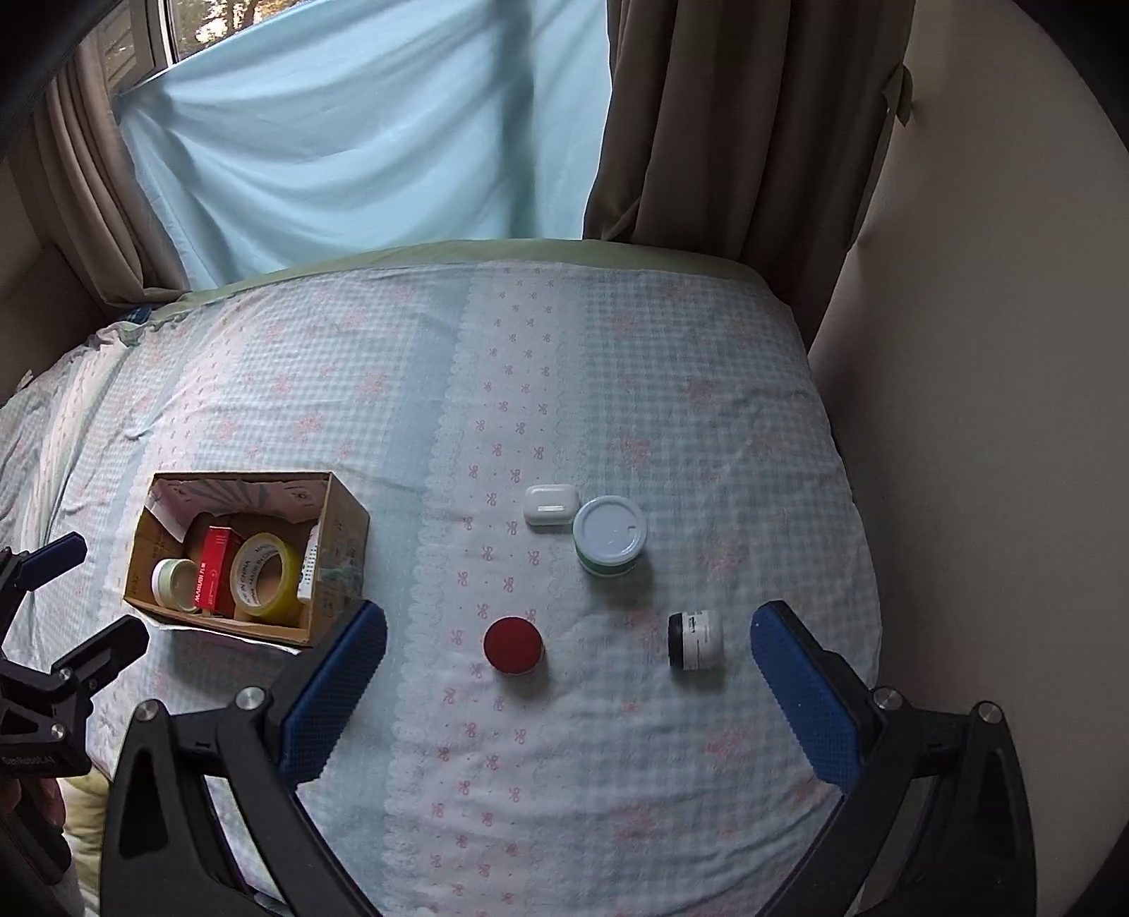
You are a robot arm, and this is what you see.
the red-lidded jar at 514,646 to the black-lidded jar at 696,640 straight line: 0.159 meters
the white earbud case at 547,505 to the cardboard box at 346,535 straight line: 0.210 meters
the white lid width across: 0.068 meters
